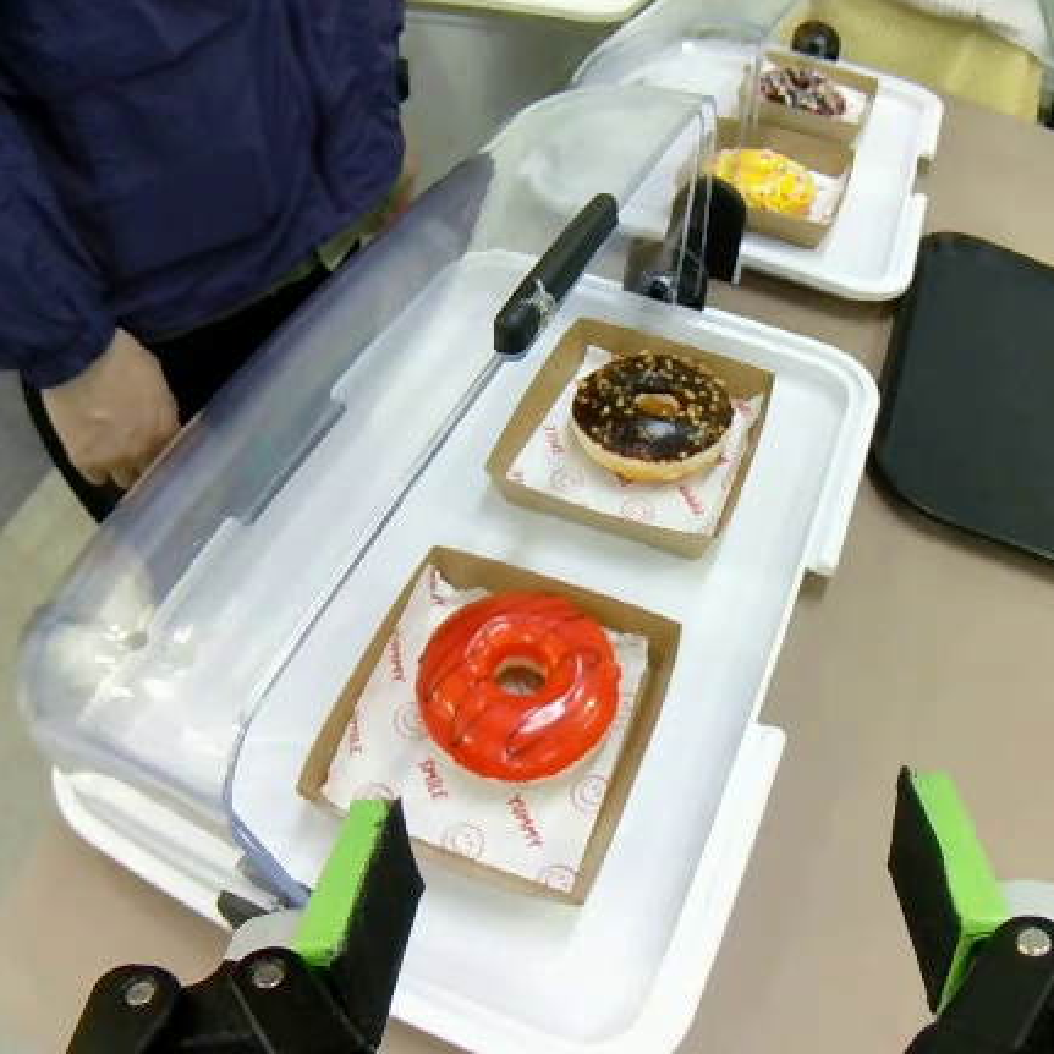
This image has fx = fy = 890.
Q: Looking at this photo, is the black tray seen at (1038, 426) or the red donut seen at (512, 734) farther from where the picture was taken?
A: black tray
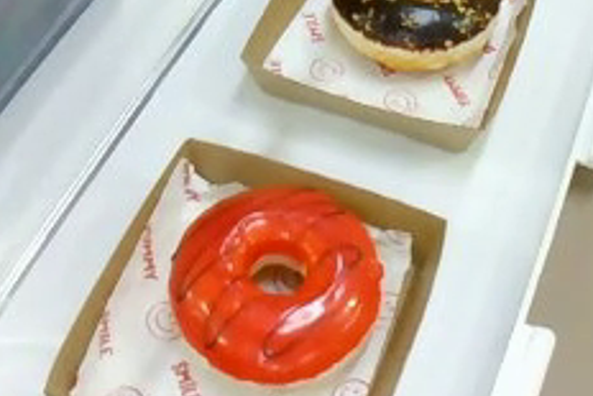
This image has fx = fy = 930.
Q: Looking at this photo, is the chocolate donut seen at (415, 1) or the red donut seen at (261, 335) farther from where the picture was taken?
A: chocolate donut
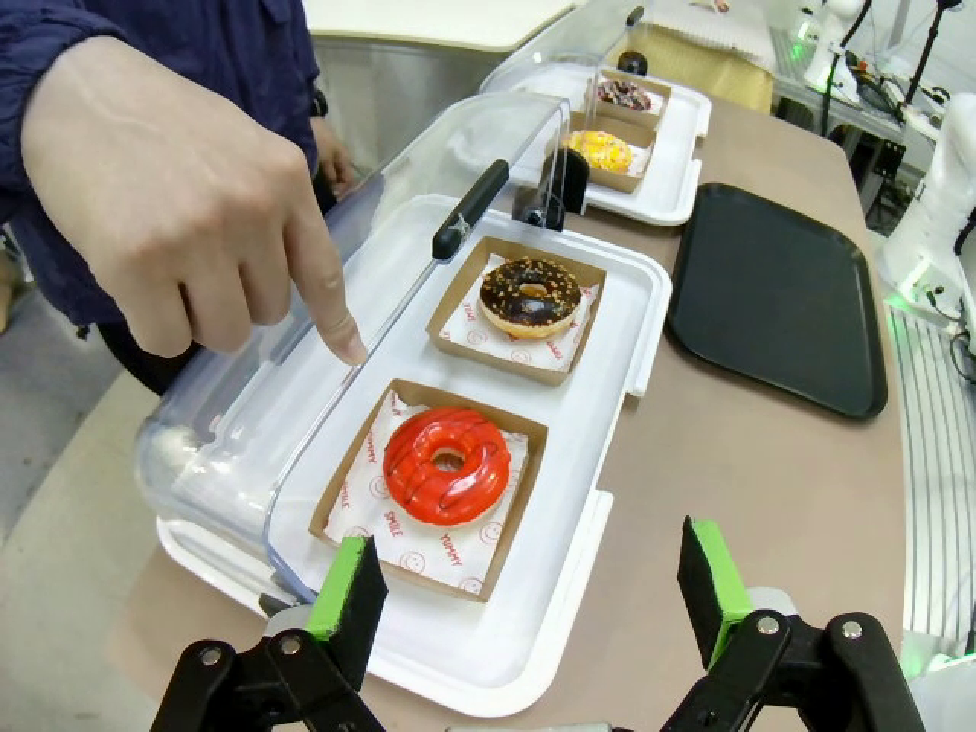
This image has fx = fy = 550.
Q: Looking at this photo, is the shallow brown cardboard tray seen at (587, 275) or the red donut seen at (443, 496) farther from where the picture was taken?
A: shallow brown cardboard tray
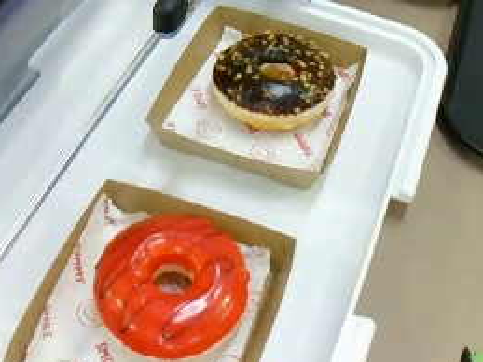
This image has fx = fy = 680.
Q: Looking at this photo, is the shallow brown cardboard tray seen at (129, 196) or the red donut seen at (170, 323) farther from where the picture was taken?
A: shallow brown cardboard tray
